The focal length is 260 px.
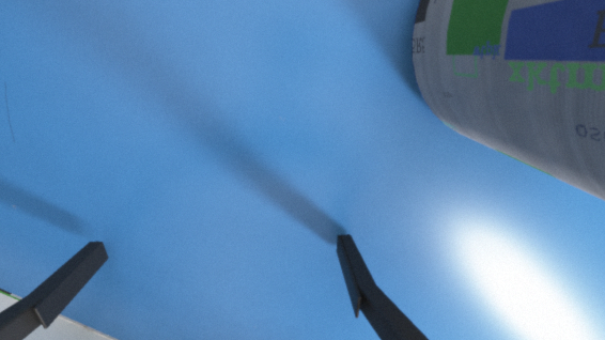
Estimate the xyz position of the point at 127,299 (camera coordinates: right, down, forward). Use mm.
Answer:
(-92, 68, 129)

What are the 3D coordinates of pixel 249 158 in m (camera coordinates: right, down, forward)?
(-0.022, -0.004, 0.100)

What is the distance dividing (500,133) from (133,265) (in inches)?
5.90

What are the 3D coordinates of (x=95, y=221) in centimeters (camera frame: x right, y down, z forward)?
(-9.3, 2.3, 10.9)

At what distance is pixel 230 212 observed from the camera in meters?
0.110

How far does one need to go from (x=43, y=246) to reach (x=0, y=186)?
0.105 feet

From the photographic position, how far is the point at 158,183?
10.3cm

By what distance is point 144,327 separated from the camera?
138mm

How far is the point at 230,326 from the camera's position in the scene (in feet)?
0.456

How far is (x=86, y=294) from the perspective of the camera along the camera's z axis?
0.126 metres

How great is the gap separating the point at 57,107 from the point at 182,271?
8.5 centimetres

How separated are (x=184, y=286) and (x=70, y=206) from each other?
62 mm

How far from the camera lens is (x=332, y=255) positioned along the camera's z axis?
0.397ft

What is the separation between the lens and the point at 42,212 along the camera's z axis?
0.348ft

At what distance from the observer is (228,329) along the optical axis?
0.459ft

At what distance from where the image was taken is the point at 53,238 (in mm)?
112

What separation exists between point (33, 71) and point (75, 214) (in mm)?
59
